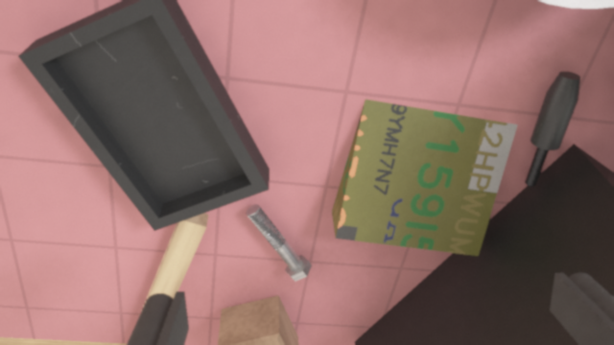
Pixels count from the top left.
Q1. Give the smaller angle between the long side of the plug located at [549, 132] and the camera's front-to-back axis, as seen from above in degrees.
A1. 7

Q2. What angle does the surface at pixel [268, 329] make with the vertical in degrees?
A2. 0

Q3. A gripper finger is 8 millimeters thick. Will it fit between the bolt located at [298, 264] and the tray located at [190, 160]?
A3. Yes

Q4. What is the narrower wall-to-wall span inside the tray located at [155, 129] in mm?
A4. 36

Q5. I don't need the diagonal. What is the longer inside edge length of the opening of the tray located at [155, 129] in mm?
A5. 62

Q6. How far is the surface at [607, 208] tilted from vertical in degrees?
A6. 0

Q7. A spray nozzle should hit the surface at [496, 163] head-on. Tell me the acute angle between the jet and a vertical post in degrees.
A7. 18

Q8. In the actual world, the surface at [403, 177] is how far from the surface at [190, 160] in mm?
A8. 75

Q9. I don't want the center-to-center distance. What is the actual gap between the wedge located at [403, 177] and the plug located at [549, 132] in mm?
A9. 5

